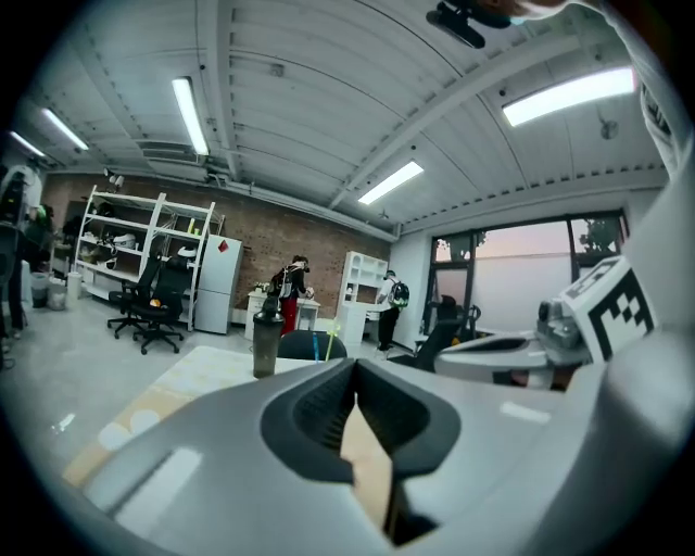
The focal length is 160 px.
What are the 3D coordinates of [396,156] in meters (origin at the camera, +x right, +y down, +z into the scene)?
(0.592, -1.614, 1.851)

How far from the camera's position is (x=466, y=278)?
2.721m

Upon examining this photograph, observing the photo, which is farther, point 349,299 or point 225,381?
point 349,299

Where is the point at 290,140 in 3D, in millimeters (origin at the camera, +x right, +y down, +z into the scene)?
(-825, -1837, 1731)

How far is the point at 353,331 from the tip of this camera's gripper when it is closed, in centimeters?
310.1

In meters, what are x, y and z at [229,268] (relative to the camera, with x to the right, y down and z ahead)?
(-1.849, -0.139, 2.135)

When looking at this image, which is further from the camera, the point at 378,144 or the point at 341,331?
the point at 341,331

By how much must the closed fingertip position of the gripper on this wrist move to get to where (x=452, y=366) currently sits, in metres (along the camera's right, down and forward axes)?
(0.081, 0.026, 0.012)

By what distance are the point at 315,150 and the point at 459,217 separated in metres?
2.639

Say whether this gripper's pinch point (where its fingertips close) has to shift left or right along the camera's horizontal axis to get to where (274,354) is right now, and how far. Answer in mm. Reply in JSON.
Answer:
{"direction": "left", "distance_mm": 232}

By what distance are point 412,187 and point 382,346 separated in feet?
9.313

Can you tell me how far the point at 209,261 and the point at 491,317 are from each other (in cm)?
457.1

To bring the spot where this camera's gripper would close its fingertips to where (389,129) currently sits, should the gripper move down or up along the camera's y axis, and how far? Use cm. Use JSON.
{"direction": "up", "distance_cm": 172.0}

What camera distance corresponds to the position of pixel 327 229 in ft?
11.420

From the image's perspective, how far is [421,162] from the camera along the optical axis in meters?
1.837

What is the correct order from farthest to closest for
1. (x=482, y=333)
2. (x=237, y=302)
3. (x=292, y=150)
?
(x=237, y=302) > (x=482, y=333) > (x=292, y=150)

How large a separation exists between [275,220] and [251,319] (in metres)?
1.907

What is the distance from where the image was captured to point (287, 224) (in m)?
3.080

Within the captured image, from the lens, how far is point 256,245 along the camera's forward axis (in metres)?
2.819

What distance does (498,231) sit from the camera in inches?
90.17

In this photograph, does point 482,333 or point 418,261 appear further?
point 418,261

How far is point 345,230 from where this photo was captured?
3.684 meters

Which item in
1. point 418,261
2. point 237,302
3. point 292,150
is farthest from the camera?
point 418,261

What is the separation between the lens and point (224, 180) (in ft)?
7.287

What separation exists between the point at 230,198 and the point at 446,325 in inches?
152.52

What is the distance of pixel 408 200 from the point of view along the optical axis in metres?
2.822

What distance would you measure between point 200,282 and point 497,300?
15.427 feet
